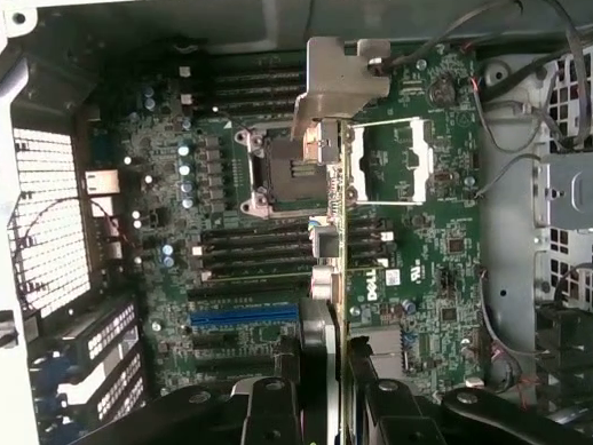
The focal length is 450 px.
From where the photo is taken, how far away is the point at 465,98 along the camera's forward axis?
35.6 cm

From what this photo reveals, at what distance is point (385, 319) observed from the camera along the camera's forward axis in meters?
0.377

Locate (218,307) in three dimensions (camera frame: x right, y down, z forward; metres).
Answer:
(-0.064, 0.069, 0.371)

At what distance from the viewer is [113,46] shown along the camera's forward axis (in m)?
0.304

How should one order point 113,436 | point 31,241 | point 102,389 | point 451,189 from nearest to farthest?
point 113,436 < point 31,241 < point 102,389 < point 451,189

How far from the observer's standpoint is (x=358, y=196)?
1.158 feet

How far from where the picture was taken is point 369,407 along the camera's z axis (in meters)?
0.101

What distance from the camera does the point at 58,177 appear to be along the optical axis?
0.971 ft

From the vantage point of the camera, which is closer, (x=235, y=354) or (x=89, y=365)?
(x=89, y=365)

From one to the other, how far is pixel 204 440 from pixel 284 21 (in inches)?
10.14

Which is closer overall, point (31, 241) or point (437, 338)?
point (31, 241)

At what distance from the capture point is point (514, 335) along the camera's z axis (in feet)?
1.289

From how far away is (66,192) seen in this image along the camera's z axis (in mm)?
307

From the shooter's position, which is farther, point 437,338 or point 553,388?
point 437,338

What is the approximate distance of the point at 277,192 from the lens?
359 mm

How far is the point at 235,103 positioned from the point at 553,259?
0.958ft

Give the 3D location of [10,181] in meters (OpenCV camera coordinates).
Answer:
(-0.143, -0.021, 0.224)

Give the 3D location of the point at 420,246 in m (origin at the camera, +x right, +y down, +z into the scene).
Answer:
(0.102, 0.020, 0.370)

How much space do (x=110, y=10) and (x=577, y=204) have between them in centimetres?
30.6

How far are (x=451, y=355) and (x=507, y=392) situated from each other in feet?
0.201

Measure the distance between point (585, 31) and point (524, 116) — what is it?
0.241 feet

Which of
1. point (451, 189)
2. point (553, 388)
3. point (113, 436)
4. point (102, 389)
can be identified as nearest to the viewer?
point (113, 436)

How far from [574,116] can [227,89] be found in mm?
265
